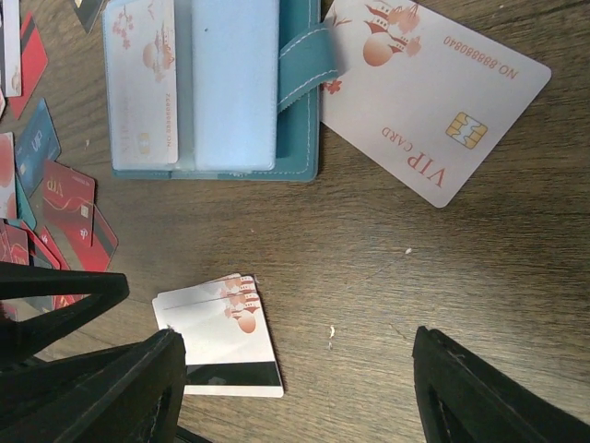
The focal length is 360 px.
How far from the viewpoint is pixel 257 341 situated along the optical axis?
0.187m

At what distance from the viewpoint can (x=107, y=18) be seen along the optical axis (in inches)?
8.15

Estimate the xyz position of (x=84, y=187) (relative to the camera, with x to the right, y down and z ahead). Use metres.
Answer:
(-0.161, -0.026, 0.274)

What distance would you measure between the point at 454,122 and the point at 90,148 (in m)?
0.253

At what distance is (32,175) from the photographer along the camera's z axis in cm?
32.8

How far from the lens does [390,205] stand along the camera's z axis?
0.465ft

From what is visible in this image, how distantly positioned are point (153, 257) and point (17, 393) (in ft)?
0.377

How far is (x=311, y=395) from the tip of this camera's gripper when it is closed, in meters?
0.091

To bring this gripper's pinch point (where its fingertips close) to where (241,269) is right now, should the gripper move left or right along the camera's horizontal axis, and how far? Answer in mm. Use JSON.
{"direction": "left", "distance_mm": 29}

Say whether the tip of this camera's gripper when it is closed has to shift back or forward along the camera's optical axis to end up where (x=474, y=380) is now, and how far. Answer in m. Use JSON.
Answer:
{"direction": "back", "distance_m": 0.028}

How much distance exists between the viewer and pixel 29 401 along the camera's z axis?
4.99 inches

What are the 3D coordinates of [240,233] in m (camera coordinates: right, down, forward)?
(-0.028, 0.006, 0.188)

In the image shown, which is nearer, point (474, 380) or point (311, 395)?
point (474, 380)

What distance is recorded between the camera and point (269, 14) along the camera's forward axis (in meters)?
0.143

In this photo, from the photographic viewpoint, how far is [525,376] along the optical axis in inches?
4.73

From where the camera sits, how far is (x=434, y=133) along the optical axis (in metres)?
0.129

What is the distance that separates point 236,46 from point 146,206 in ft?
0.404

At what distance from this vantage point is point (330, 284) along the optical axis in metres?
0.160

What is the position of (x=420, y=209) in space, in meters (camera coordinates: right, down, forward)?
(0.048, -0.004, 0.135)

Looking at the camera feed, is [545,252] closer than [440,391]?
No

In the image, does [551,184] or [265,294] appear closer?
[551,184]

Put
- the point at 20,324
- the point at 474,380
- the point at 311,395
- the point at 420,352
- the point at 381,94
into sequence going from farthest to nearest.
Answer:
the point at 20,324
the point at 311,395
the point at 381,94
the point at 420,352
the point at 474,380

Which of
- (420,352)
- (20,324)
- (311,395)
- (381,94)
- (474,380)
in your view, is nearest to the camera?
(474,380)

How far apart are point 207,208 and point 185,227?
0.023 m

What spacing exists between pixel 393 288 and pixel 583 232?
0.211 ft

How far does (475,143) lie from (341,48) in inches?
2.59

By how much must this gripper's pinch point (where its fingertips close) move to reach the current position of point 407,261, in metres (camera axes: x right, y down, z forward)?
(0.043, -0.019, 0.045)
